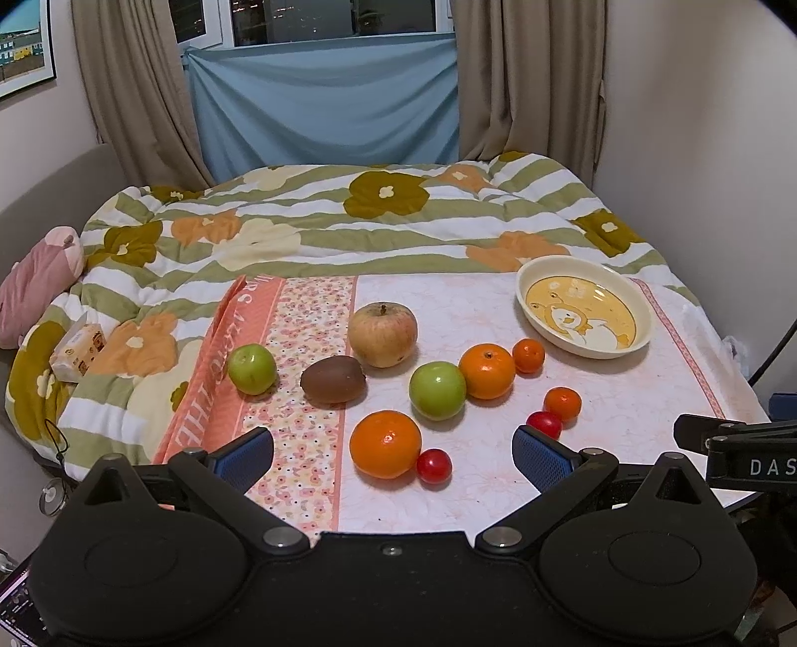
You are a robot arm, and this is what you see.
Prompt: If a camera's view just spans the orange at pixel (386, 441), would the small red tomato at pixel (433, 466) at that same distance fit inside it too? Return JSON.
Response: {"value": "yes"}

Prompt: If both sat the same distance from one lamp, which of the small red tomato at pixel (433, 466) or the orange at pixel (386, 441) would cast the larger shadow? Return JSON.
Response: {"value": "the orange"}

